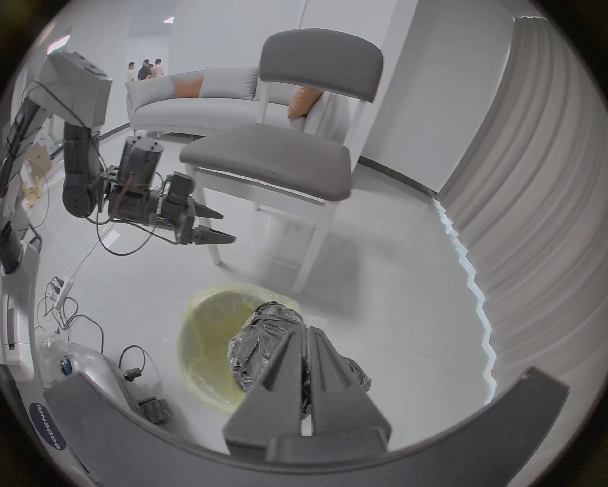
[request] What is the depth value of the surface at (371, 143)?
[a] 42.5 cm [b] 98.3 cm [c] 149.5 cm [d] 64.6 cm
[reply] [c]
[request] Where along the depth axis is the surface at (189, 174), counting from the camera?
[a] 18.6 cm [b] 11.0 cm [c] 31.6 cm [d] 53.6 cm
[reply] [c]
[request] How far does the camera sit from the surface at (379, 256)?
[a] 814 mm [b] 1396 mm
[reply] [a]
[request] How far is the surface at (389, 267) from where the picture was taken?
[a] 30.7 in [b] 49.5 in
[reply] [a]
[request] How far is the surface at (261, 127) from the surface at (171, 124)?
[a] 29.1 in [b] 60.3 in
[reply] [b]
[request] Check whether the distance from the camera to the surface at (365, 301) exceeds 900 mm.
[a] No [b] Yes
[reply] [a]
